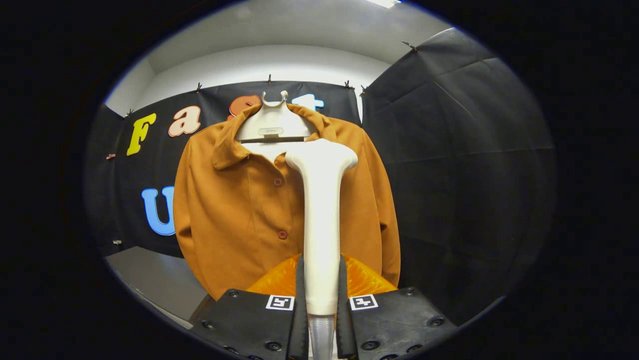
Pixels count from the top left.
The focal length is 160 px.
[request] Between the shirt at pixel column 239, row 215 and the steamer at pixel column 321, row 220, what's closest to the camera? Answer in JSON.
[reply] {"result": "steamer"}
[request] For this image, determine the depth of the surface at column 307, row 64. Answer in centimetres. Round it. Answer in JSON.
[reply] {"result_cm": 95}
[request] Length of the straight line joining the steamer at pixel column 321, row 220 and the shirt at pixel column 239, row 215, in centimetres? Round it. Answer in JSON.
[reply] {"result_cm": 19}
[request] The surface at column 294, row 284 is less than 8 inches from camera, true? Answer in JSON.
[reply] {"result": true}
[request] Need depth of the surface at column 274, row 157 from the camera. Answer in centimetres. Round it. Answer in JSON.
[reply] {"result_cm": 27}
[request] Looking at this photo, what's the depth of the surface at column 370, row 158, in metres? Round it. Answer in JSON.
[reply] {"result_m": 0.34}
